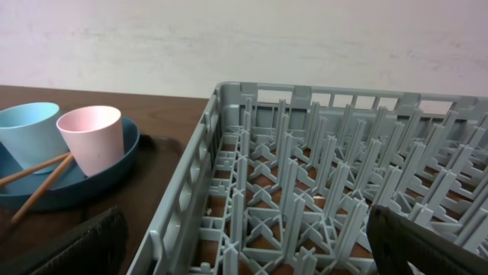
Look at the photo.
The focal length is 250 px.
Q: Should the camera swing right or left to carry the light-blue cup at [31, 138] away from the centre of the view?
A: Right.
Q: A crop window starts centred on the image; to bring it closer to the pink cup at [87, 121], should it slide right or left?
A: Left.
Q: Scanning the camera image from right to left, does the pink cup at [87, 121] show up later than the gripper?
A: Yes.
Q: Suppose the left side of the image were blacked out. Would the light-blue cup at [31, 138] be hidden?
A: Yes.
